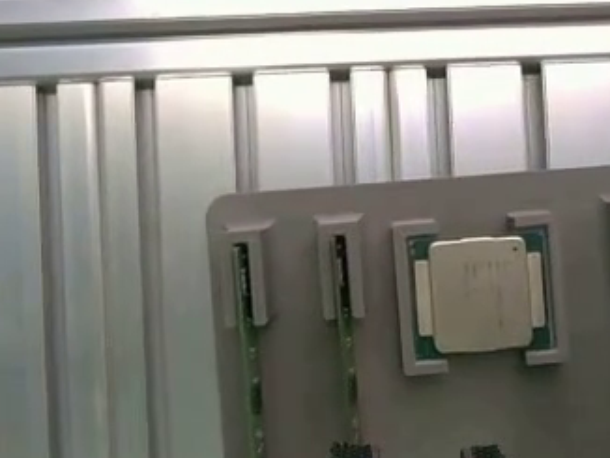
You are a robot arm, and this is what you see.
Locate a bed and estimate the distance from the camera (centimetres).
I can't spot any bed.

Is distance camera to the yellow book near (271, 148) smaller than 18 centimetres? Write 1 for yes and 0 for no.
I can't see the yellow book here.

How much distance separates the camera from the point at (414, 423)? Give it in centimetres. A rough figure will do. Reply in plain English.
The distance between the lens and the point at (414, 423) is 29 centimetres.

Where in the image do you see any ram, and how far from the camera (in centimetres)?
(345, 361), 29 centimetres

